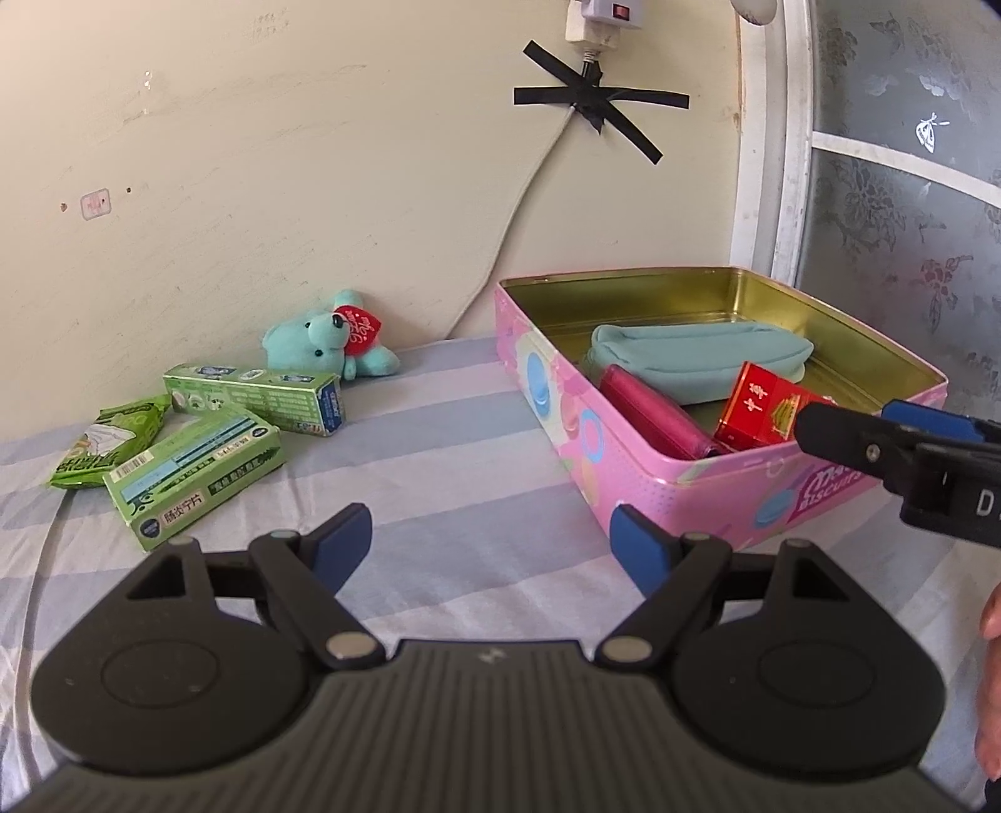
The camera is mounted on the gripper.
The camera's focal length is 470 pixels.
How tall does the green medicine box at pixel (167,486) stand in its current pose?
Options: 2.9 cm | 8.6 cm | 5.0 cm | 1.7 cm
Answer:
2.9 cm
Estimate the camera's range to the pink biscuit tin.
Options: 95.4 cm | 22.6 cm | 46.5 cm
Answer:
46.5 cm
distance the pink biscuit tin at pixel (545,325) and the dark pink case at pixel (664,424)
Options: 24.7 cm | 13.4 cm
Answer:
24.7 cm
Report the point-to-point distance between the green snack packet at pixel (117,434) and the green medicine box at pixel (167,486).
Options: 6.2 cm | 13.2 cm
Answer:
13.2 cm
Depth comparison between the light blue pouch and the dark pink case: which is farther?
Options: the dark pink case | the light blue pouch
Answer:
the light blue pouch
